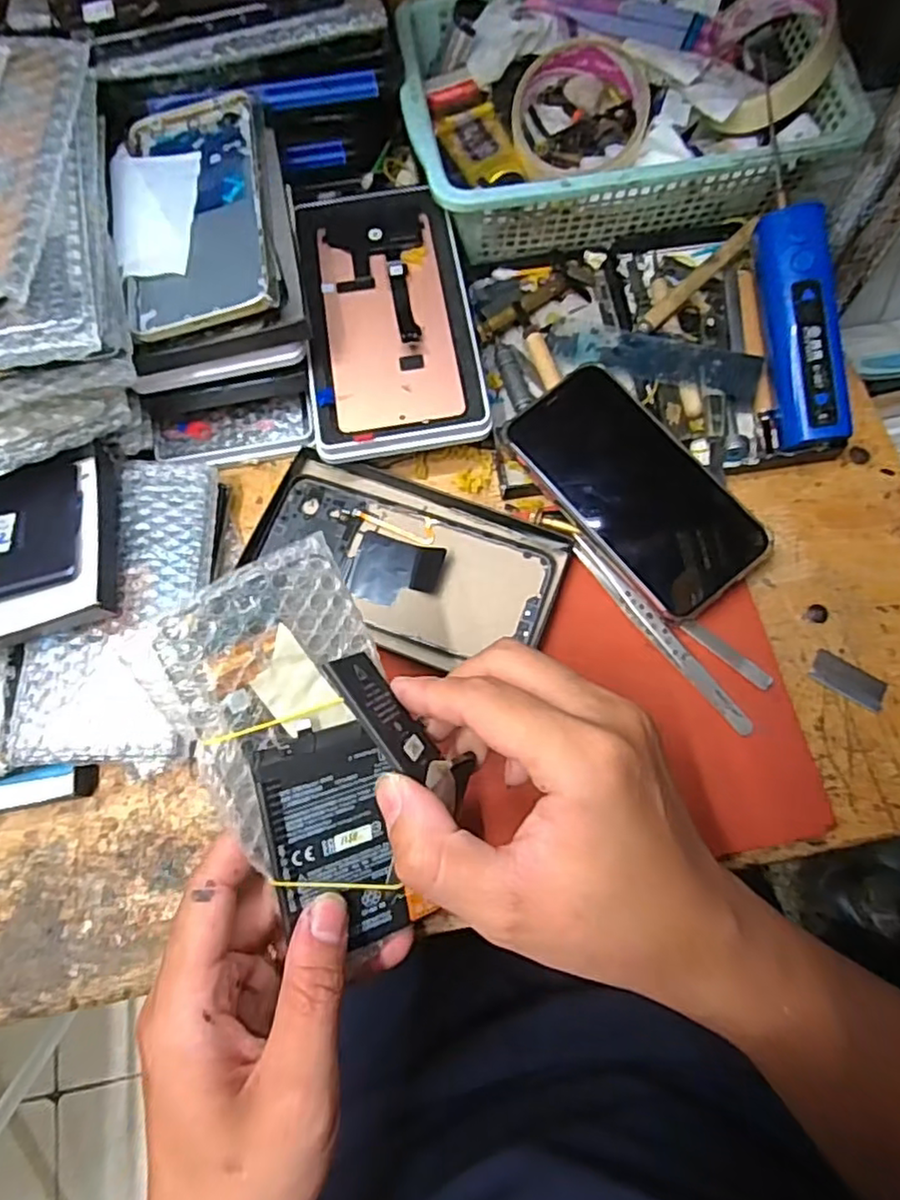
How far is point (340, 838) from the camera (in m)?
0.26
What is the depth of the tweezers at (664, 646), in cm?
35.1
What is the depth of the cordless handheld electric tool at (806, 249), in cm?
37.6
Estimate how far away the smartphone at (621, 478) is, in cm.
36.5
